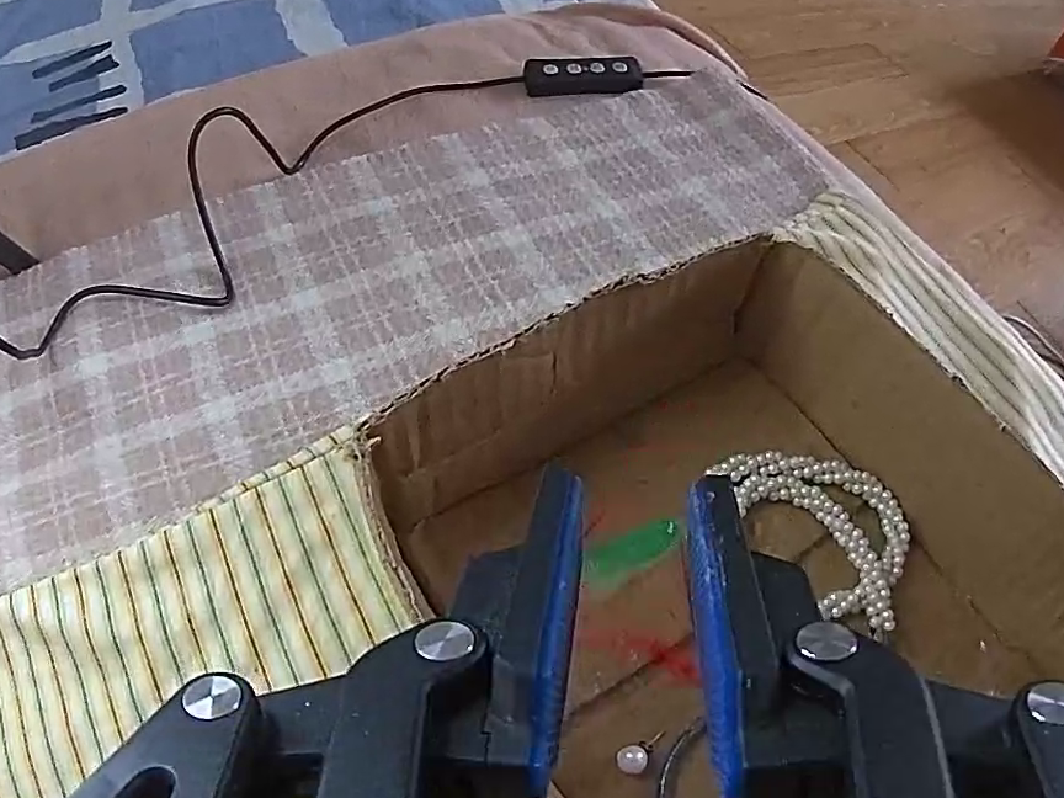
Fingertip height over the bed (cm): 11.5
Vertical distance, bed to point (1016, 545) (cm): 3.5
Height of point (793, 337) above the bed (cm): 3.2
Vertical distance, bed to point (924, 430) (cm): 4.1
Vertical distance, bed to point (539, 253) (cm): 0.0
